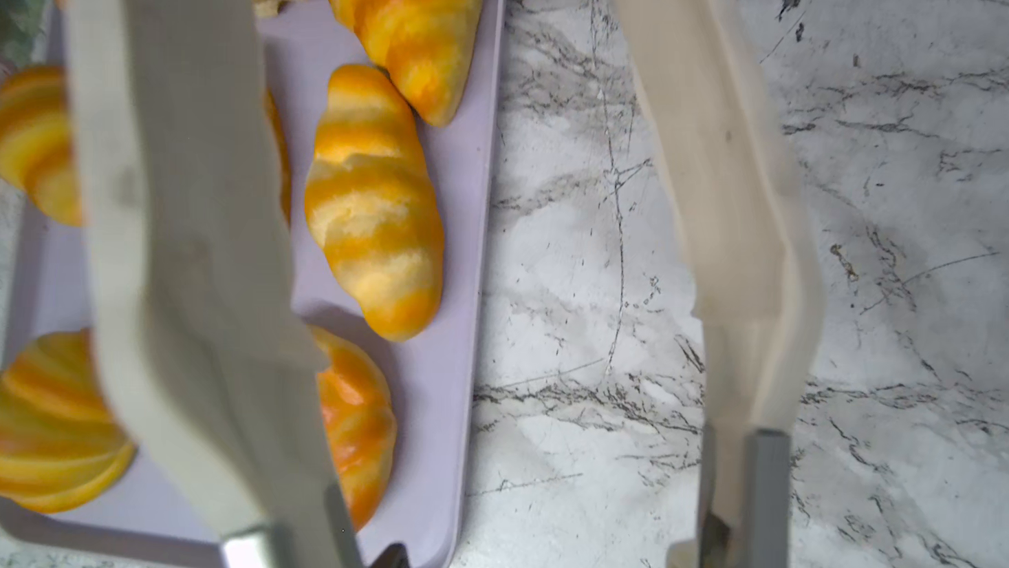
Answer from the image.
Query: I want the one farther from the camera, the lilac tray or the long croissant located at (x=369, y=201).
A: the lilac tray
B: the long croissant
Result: A
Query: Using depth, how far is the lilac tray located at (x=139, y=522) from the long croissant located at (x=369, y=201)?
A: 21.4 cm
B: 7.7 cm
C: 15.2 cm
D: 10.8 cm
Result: A
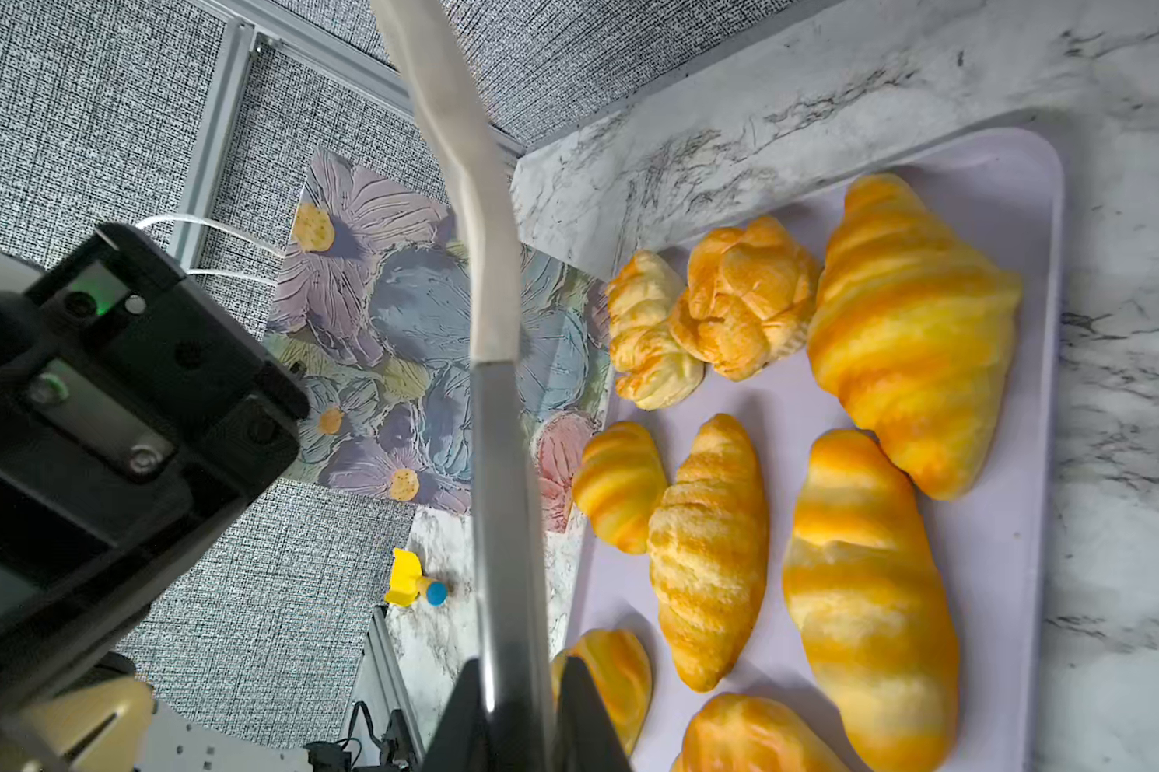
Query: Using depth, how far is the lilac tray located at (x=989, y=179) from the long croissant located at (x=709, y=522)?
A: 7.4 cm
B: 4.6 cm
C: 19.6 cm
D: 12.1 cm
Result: C
